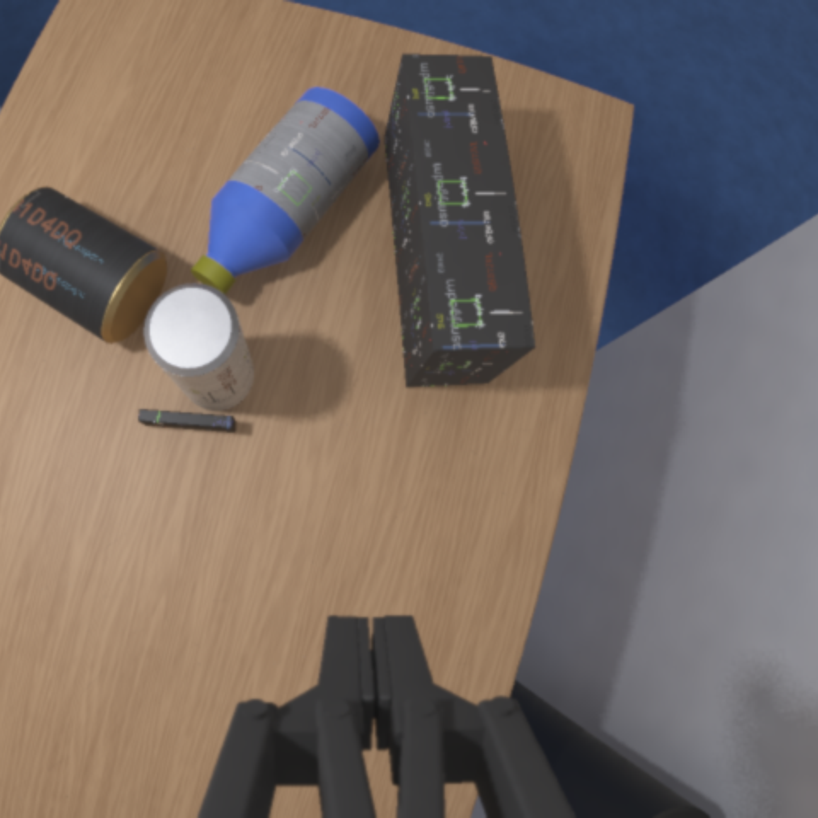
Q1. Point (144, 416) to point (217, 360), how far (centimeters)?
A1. 12.4

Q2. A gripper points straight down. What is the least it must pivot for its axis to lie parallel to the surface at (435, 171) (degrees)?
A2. 90

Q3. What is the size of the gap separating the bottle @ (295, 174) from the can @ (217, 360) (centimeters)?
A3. 2.3

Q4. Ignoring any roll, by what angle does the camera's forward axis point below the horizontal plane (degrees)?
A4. 78

